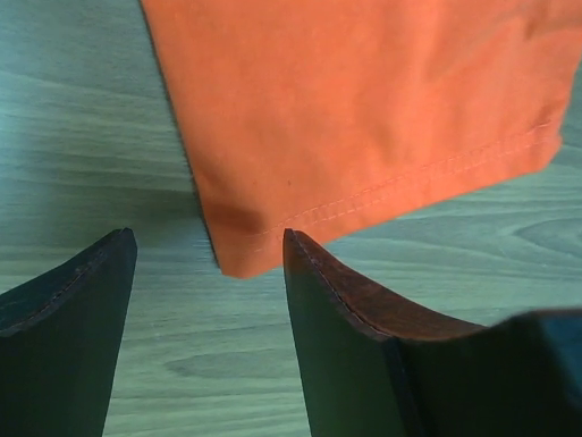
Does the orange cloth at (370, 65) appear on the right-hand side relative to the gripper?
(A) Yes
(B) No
A
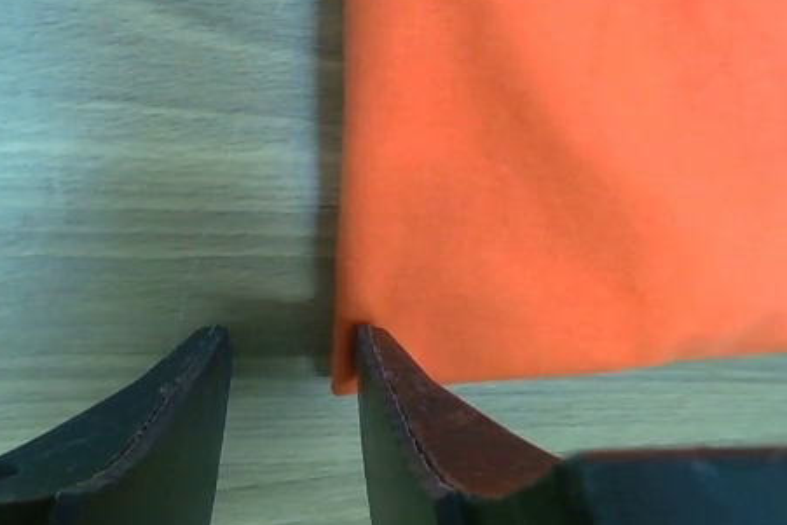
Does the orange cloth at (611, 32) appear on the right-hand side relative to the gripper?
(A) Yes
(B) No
A
